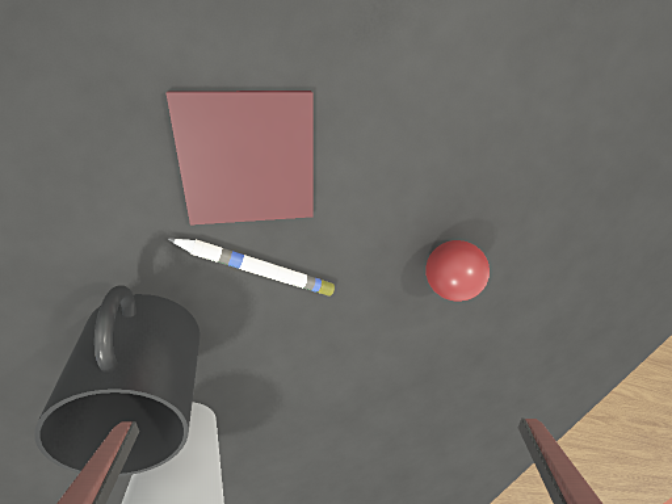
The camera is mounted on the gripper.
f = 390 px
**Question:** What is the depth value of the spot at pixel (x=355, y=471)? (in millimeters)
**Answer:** 522 mm

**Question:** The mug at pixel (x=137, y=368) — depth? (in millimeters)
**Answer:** 254 mm

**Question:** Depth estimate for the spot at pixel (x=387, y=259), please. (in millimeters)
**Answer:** 350 mm

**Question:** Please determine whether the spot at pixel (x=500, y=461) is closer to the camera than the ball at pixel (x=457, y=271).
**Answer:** No

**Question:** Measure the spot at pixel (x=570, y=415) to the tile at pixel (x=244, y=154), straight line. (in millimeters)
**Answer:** 590 mm

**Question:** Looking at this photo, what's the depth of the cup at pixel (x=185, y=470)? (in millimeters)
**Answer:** 323 mm

